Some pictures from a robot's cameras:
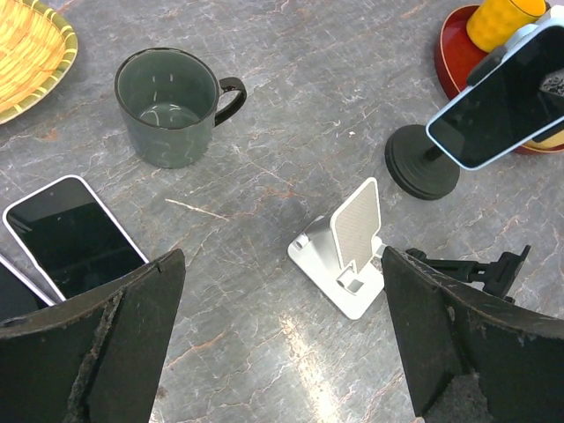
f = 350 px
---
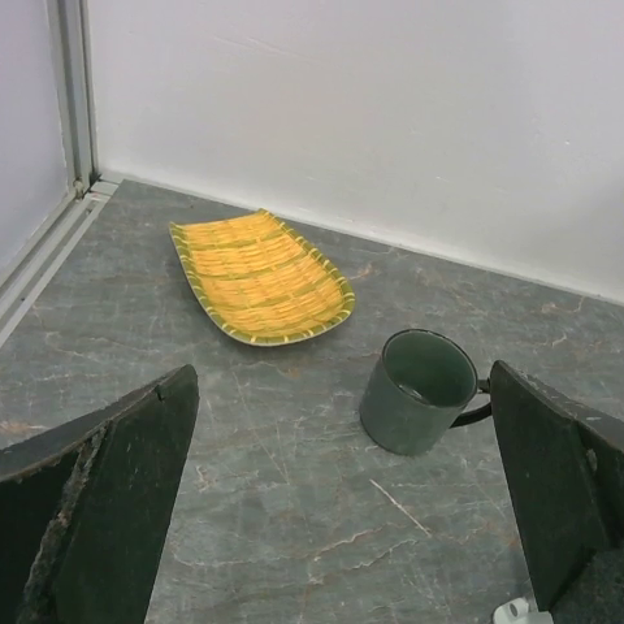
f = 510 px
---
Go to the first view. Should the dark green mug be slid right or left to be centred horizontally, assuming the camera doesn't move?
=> right
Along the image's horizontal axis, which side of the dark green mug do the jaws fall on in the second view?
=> left
